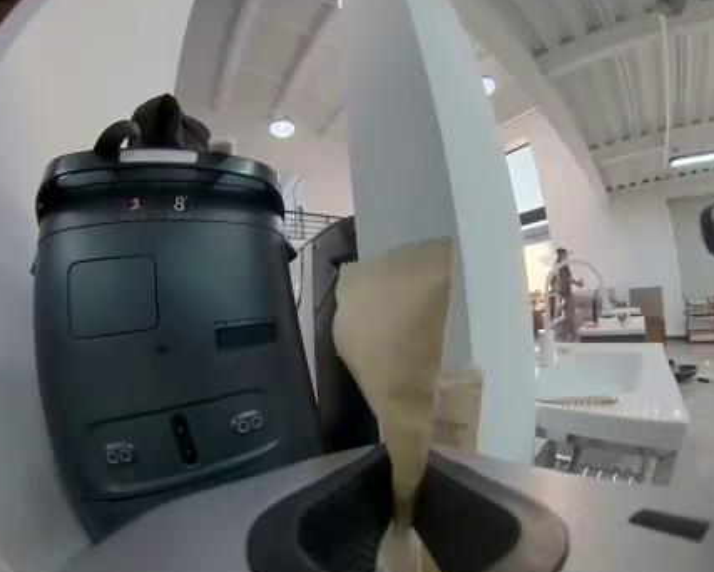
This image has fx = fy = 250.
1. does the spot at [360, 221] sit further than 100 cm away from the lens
No
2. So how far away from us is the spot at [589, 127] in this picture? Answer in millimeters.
2028
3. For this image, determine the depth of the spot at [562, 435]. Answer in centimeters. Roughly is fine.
33
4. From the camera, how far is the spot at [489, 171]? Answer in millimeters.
352
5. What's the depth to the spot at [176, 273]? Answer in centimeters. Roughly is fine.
40
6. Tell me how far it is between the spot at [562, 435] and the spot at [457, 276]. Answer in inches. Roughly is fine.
16
